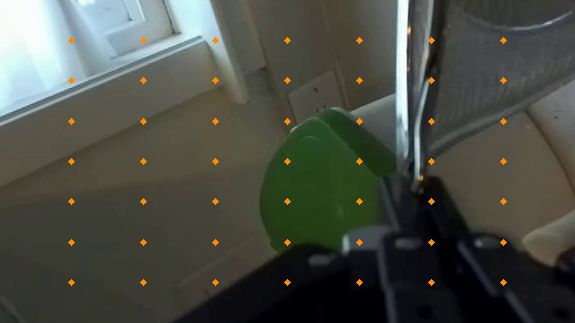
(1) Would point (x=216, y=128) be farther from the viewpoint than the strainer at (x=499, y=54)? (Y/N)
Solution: Y.
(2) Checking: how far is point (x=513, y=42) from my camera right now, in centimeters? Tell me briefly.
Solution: Relative to the camera, point (x=513, y=42) sits at a depth of 16.1 centimeters.
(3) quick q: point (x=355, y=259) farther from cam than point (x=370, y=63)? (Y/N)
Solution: N.
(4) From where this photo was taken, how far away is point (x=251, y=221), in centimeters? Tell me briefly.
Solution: Along the camera's viewing axis, point (x=251, y=221) is 79.0 centimeters out.
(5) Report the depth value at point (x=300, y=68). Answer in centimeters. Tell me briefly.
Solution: Point (x=300, y=68) appears at a camera distance of 77.8 centimeters.
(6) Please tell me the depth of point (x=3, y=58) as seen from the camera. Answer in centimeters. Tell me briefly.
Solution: Point (x=3, y=58) is at a depth of 63.0 centimeters.
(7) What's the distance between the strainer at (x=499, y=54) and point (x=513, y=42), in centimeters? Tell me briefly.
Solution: The vector from the strainer at (x=499, y=54) to point (x=513, y=42) has a length of 0.5 centimeters.
